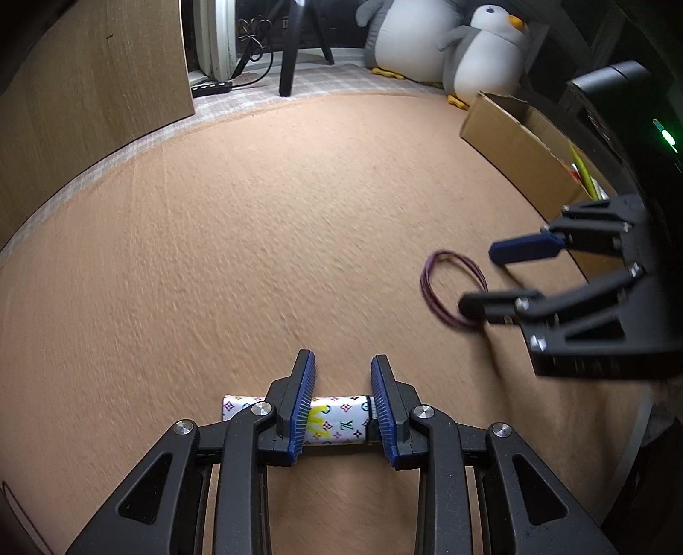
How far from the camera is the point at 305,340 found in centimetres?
13.5

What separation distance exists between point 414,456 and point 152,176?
26.8 cm

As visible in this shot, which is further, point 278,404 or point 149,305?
point 149,305

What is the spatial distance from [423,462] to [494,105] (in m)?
0.305

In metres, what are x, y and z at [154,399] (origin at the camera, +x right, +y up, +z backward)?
(-0.102, -0.059, -0.107)

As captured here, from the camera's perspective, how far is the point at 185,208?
0.161 metres

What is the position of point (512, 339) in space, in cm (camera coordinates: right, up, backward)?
(11.5, -3.2, -15.0)

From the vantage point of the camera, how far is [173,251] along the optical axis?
146 mm

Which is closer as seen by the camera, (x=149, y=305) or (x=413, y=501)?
(x=413, y=501)

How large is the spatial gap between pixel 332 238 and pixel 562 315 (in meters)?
0.134

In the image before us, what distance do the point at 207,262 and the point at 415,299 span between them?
0.128 m

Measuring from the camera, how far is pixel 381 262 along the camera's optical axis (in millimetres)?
161

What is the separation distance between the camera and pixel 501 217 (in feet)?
0.657

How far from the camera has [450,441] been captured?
61 mm

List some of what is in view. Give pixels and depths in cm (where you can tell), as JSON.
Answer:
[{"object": "white patterned tube", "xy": [337, 421], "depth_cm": 10.1}, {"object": "wooden panel", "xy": [86, 86]}, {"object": "orange carpet", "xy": [256, 239], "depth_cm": 15.7}, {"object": "power strip", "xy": [211, 88], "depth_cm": 25.0}]

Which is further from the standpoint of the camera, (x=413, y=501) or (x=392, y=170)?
(x=392, y=170)

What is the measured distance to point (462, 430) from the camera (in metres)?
0.071

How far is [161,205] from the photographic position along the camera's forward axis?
0.528 feet
